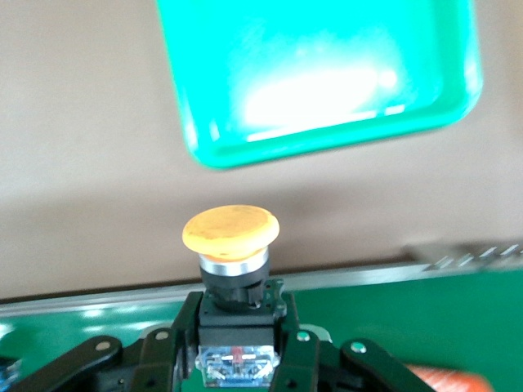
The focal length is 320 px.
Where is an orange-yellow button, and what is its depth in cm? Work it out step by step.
Pixel: (227, 233)
Edges: (182, 237), (279, 228)
Size in pixels = sqrt((279 - 182)**2 + (237 - 228)**2) = 97 px
Actual size ~ 4.1 cm
Distance = focal length * actual size / size in pixels = 320 * 4.1 / 97 = 13.5 cm
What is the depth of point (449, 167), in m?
0.29
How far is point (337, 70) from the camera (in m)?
0.29
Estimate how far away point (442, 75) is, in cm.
27.2
